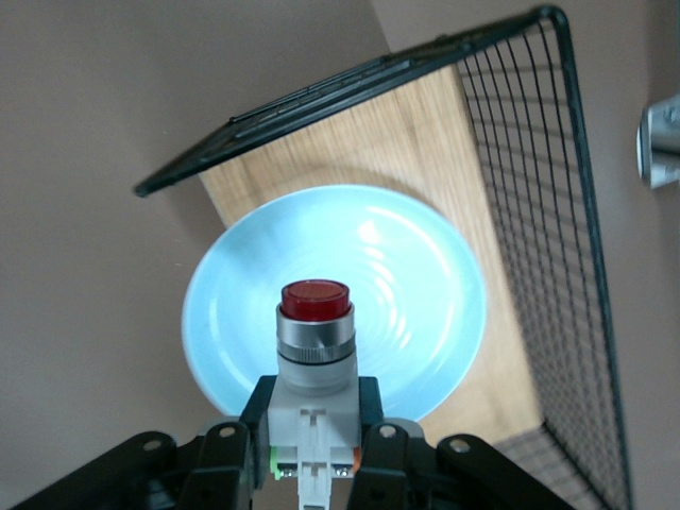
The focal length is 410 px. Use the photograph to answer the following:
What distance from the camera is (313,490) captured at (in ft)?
0.46

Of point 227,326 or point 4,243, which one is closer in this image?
point 227,326

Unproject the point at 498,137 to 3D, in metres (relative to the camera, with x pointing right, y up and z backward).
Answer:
(0.088, 0.069, -0.233)

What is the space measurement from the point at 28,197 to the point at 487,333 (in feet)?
1.35

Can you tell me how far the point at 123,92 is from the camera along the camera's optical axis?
0.35 m

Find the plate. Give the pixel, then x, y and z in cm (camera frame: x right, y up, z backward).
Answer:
[404,275], at (3.8, -1.0, -26.0)

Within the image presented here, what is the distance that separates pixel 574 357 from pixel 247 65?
0.33 metres

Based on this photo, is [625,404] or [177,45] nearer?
[177,45]

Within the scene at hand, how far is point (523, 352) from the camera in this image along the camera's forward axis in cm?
30.2

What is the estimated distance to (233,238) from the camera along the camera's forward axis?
0.735 feet

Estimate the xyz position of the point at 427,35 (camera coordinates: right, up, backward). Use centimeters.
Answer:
(7.3, 19.4, -35.5)

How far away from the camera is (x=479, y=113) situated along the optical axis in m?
0.24

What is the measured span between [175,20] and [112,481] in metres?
0.35

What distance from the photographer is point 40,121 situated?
35.0 centimetres

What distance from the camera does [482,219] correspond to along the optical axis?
260mm

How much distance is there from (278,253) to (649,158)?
399 mm

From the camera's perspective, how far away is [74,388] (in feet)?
1.48

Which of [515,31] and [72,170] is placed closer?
[515,31]
